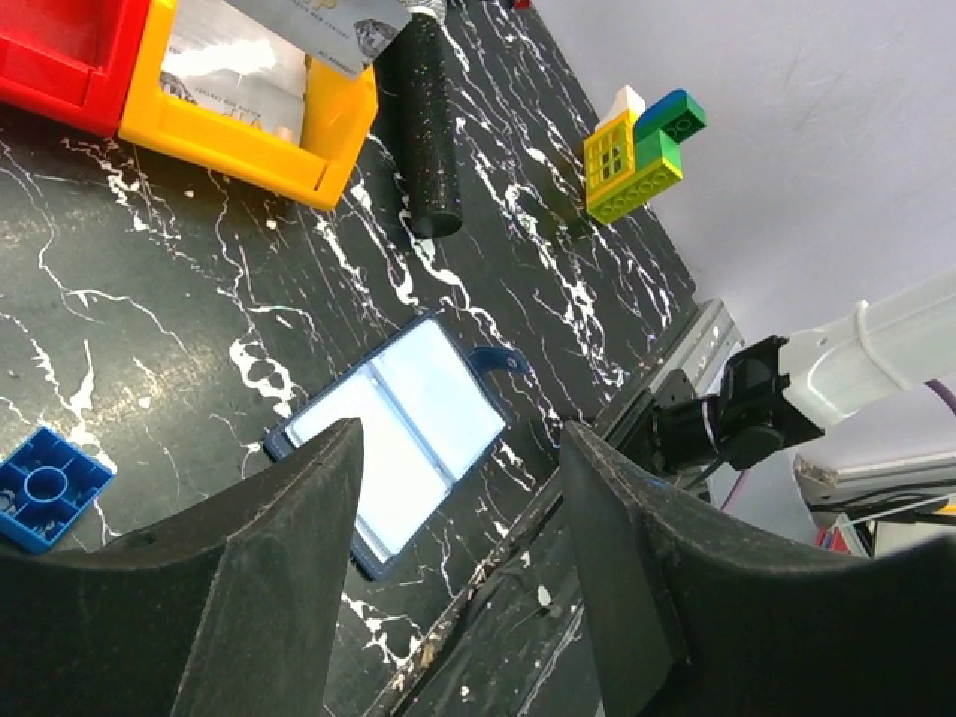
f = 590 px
(1) How far should the end effector advance along its axis to be level with the white credit card at (344, 33)? Tell me briefly.
Solution: Approximately 0.253 m.
(2) Along the approach direction, how far is the tiny blue cube at (51, 481) past the fingertips? Answer in a sentence.
Solution: I'd say 0.023 m.
(3) If you want to line up with the tiny blue cube at (51, 481), is it a left or a right move? Tell me briefly.
Solution: Left, I think.
(4) Which way is the white credit card at (344, 33), left or right of the gripper jaws? Tell me briefly.
Solution: Confirmed: left.
